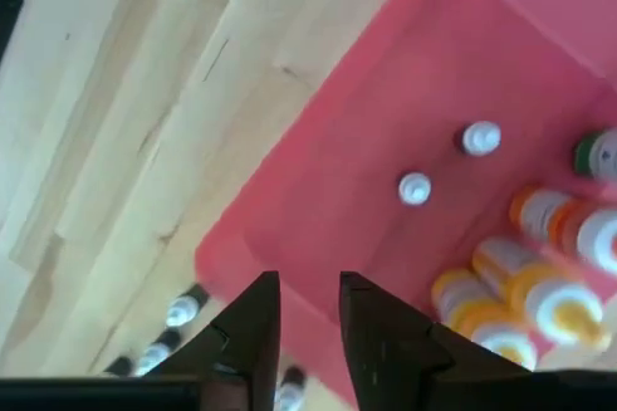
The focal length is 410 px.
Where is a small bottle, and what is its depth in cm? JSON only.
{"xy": [544, 294], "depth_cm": 18.9}
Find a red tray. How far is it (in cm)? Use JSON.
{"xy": [554, 68], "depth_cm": 25.0}
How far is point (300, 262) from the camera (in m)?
0.302
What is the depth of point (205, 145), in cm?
29.9
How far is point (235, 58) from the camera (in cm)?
28.4
